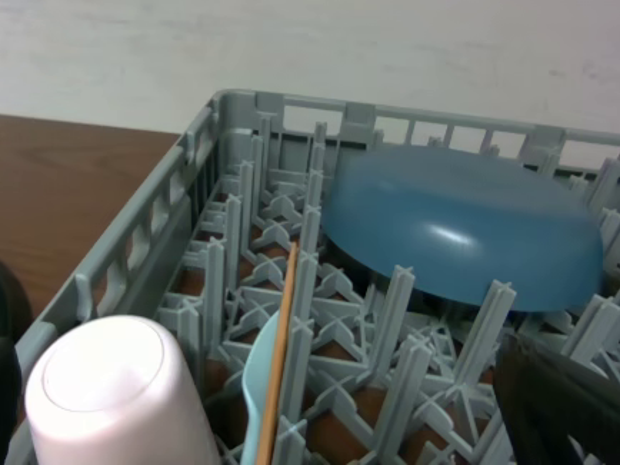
| the pale pink cup left or right of hand | left |
| Aim at the chopstick image vertical direction | down |
| lateral gap to the chopstick (millimetres; positive means left) | -5 |
